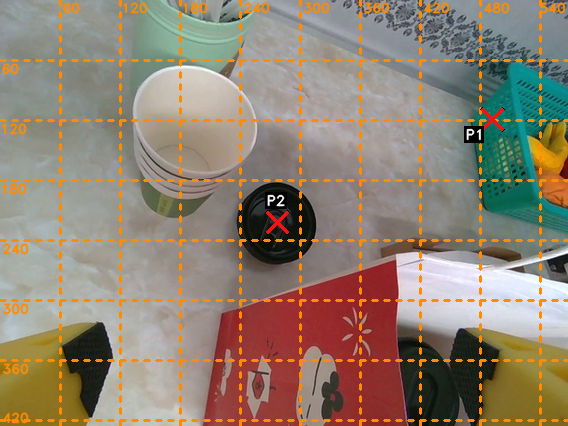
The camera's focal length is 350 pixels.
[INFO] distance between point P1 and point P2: 44.5 cm
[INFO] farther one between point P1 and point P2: Point P1
